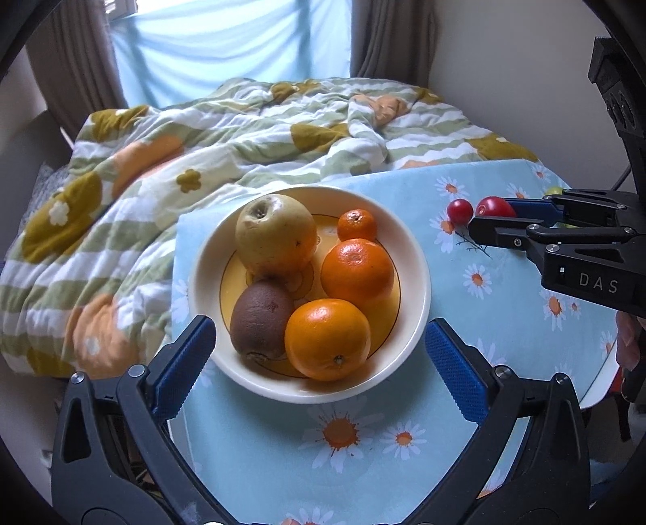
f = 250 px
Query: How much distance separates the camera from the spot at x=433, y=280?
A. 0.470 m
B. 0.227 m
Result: B
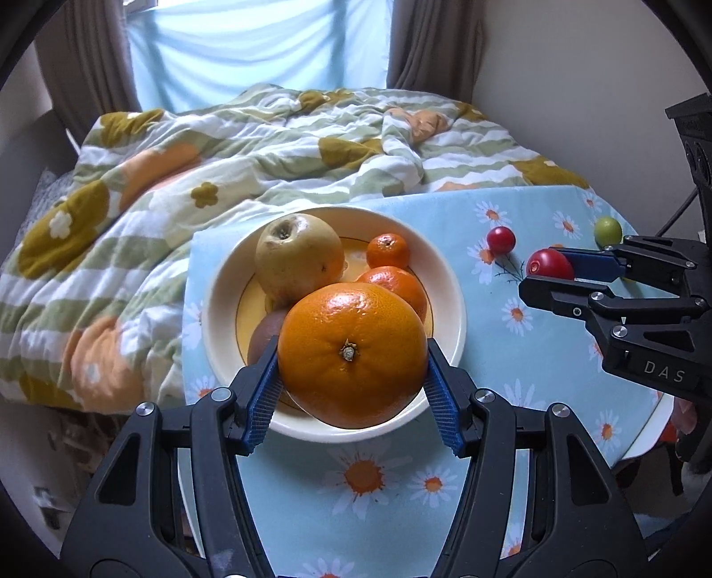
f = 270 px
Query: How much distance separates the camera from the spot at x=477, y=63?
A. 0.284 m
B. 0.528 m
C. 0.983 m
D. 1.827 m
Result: C
